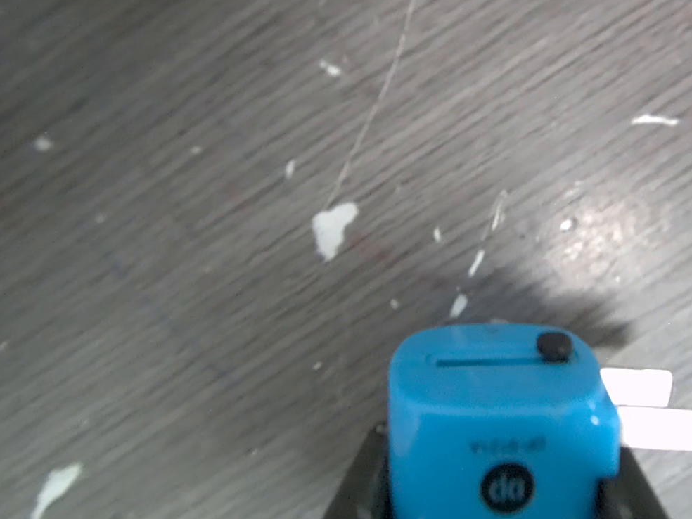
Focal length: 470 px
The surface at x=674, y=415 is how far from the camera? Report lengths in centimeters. 9.3 cm.
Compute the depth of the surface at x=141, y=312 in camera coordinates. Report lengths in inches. 4.0 in.
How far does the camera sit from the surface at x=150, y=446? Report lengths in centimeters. 11.1 cm.
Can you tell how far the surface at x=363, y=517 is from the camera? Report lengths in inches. 3.1 in.
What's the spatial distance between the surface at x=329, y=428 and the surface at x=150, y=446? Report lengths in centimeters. 3.3 cm.
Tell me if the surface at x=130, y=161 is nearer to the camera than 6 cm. No.
